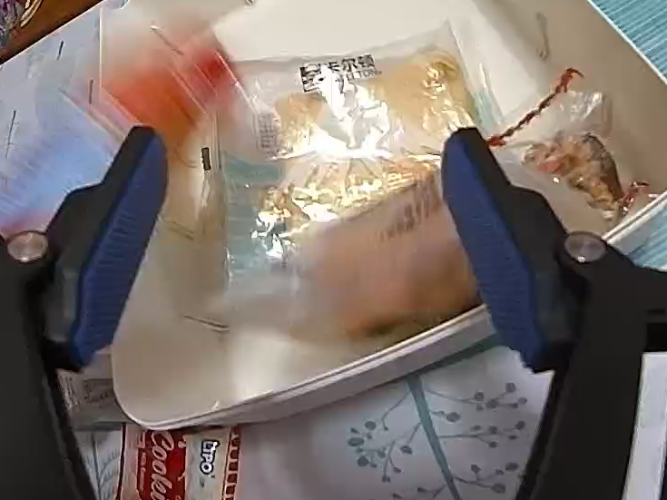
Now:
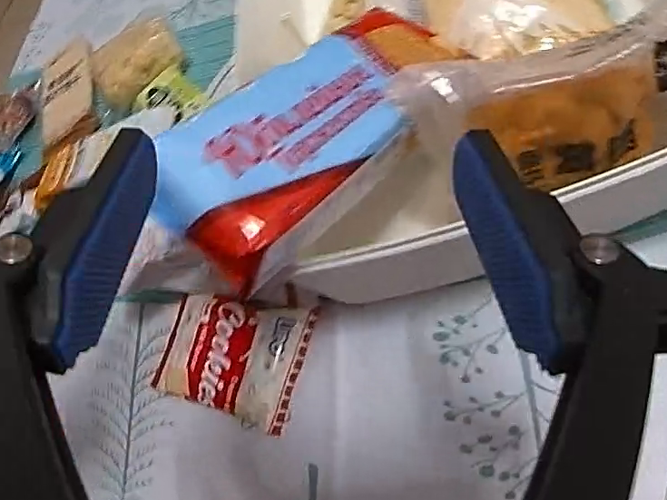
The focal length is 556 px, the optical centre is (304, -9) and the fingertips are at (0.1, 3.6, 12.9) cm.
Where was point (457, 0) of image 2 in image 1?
[309, 126]
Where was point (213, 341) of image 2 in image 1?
[153, 464]
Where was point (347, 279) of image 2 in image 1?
[260, 403]
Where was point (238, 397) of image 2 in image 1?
out of view
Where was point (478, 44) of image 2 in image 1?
[332, 179]
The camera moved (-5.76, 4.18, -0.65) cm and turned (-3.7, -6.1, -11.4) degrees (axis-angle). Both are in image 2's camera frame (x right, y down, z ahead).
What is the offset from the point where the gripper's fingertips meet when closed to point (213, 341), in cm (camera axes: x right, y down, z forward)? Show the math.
Same point in image 1: (153, 464)
Lens distortion: too large to triangulate
Depth ~ 23.6 cm
Right of the camera ~ -4.6 cm
Down from the camera ~ 17.5 cm
From the fingertips = (right, down, depth) - fingertips = (-4.6, 17.5, 23.6) - (0.1, 3.6, 12.9) = (-4.7, 13.9, 10.7) cm
Would the fingertips close on that exact spot? no
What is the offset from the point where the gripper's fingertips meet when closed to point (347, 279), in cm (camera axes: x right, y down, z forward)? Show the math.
Same point in image 1: (260, 403)
Lens distortion: too large to triangulate
Depth ~ 19.2 cm
Right of the camera ~ 1.6 cm
Down from the camera ~ 11.0 cm
From the fingertips = (right, down, depth) - fingertips = (1.6, 11.0, 19.2) - (0.1, 3.6, 12.9) = (1.5, 7.4, 6.3) cm
Would the fingertips close on that exact spot? no
